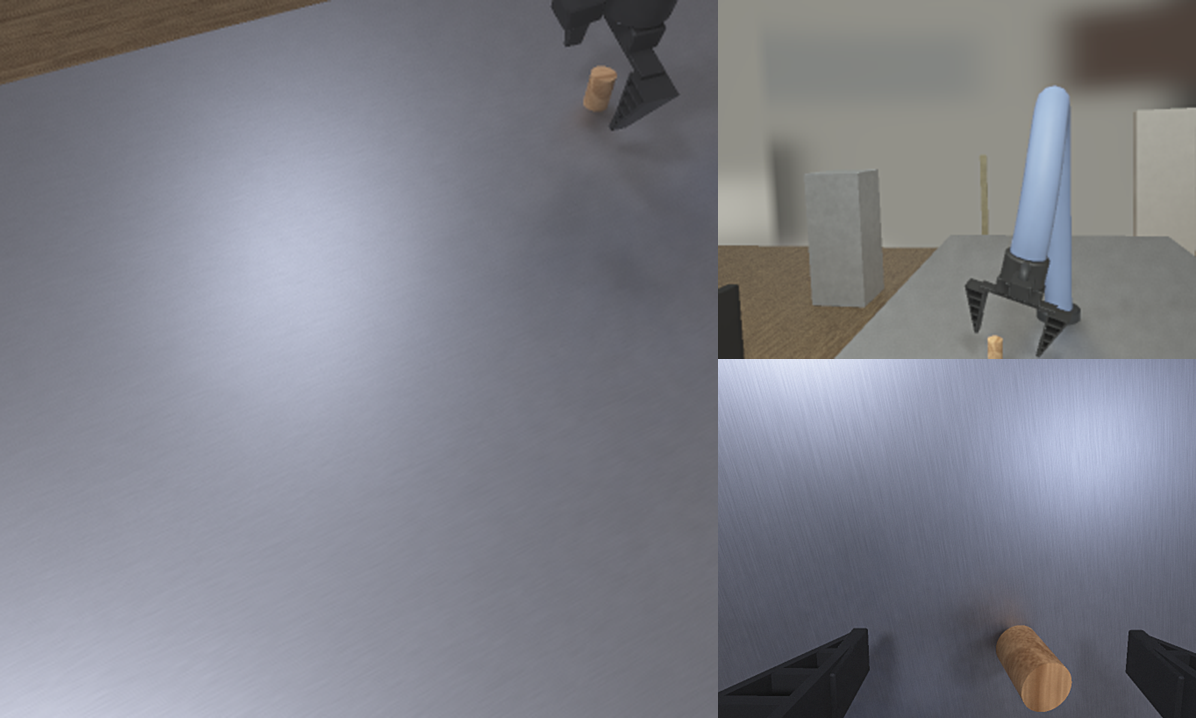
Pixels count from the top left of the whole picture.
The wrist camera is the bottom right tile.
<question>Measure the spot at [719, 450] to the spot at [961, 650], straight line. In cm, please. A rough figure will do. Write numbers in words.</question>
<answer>fourteen centimetres</answer>
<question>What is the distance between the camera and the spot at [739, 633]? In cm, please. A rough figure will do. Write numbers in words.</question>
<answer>fifteen centimetres</answer>
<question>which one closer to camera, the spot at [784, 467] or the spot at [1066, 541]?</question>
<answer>the spot at [784, 467]</answer>
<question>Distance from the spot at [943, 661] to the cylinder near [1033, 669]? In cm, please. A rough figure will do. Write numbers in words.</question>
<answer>five centimetres</answer>
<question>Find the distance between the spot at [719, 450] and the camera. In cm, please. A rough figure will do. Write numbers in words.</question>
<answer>thirteen centimetres</answer>
